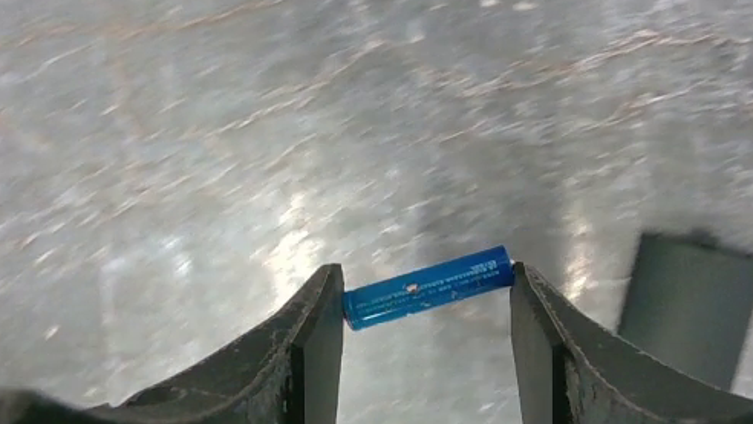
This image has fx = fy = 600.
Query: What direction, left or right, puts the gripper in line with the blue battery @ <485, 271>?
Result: Right.
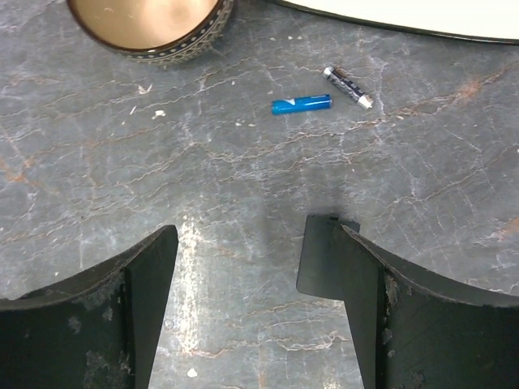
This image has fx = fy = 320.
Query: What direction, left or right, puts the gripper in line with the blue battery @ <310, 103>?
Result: Right.
